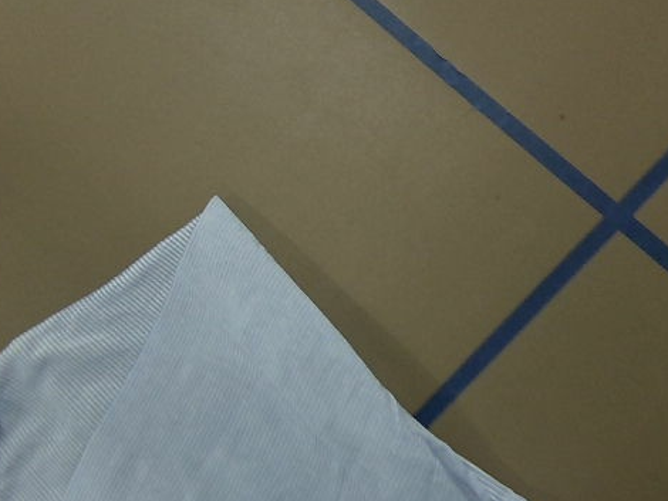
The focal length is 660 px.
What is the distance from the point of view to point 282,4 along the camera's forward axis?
1.323ft

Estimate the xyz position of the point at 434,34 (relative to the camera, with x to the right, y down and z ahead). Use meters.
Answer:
(0.057, -0.122, 0.377)

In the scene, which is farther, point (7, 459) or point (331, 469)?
point (7, 459)

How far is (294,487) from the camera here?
0.339 meters

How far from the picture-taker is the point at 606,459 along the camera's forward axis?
310mm

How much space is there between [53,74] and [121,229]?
0.384ft

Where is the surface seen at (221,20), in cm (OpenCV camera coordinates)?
(-6.8, -13.9, 41.1)

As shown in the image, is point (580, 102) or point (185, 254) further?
point (185, 254)

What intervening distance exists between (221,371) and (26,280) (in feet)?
0.453

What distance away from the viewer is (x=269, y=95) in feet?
1.287

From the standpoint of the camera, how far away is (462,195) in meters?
0.354

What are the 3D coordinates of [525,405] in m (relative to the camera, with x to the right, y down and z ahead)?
(0.096, 0.078, 0.324)

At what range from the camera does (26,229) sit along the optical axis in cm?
41.1

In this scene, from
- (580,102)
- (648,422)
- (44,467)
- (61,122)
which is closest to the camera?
(648,422)

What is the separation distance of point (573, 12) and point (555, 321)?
0.562 ft

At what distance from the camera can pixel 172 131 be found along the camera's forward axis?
40.2cm

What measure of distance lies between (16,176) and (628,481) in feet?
1.285

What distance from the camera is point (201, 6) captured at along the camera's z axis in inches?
16.38

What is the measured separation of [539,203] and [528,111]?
0.171 feet

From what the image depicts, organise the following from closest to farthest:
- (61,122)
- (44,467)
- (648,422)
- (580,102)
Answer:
(648,422)
(580,102)
(44,467)
(61,122)

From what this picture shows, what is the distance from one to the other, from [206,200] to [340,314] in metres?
0.105

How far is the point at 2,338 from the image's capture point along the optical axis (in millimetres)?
399

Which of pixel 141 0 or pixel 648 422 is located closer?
pixel 648 422
